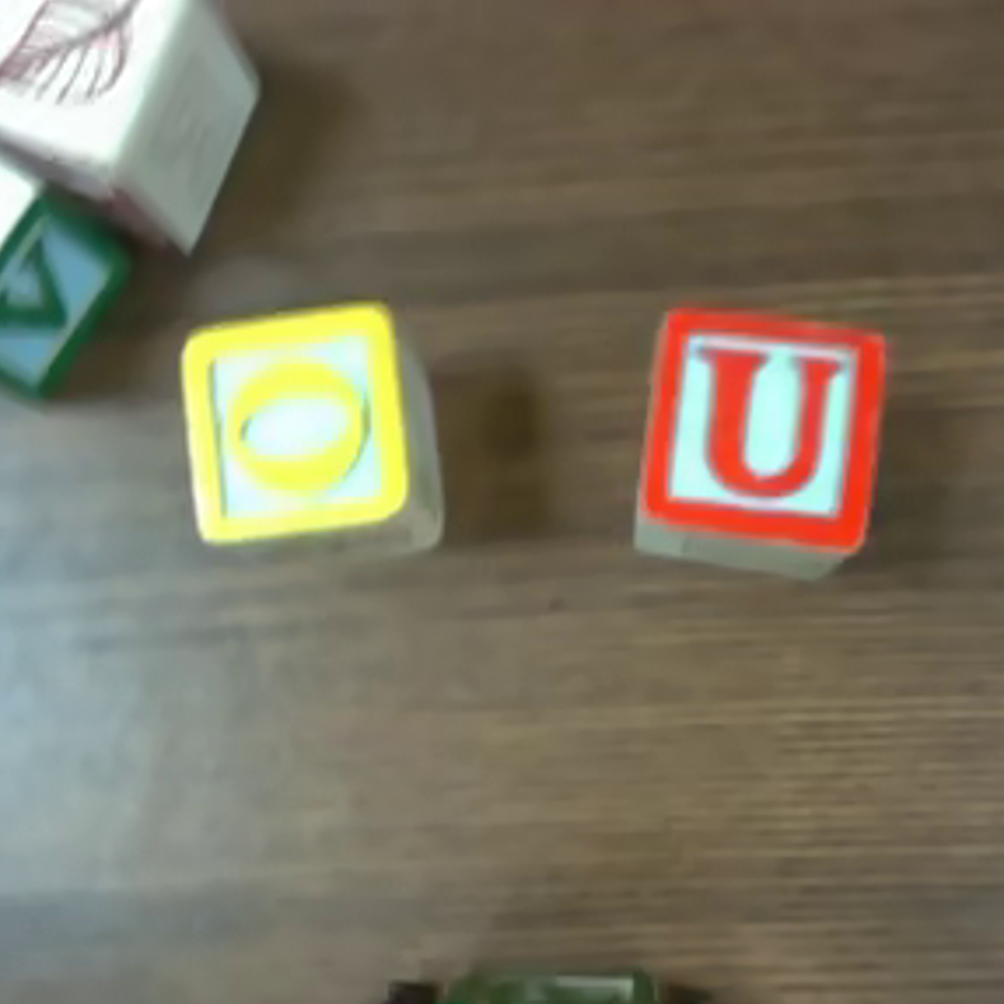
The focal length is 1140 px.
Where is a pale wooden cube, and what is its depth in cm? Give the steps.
Location: (753, 498)
Edges: (651, 429), (876, 459)
Span in the image = √((876 − 651)² + (459 − 429)²) = 227 px
Physical span ≈ 3.0 cm
Depth = focal length × physical span ÷ span in the image = 1140 × 3.0 ÷ 227 = 15.1 cm
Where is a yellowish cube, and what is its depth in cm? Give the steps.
Location: (302, 379)
Edges: (297, 314), (323, 540)
Span in the image = √((323 − 297)² + (540 − 314)²) = 227 px
Physical span ≈ 3.2 cm
Depth = focal length × physical span ÷ span in the image = 1140 × 3.2 ÷ 227 = 16.1 cm
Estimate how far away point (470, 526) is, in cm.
18.4
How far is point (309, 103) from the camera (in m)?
0.192
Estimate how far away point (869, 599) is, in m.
0.178
